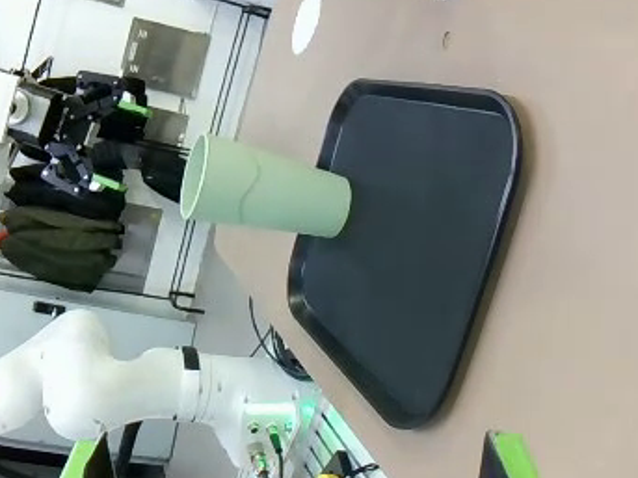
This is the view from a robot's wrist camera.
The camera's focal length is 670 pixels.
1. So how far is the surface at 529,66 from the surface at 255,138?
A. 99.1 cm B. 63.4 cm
B
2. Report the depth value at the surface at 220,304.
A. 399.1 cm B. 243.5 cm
A
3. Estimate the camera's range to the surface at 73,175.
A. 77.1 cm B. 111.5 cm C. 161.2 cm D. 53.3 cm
A
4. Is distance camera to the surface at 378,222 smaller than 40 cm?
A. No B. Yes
A
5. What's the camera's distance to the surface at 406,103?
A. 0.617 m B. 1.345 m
A
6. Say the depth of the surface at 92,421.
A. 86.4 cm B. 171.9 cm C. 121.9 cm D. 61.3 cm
A
